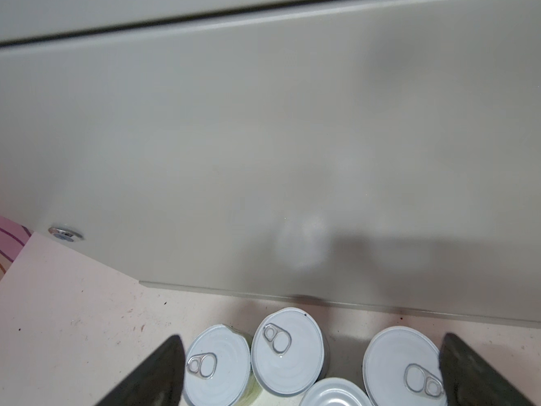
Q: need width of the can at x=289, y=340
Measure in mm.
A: 77 mm.
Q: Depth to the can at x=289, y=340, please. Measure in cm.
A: 28.1 cm.
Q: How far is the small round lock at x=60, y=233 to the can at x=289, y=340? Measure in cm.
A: 23.5 cm.
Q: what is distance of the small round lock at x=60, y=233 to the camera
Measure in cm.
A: 25.2 cm.
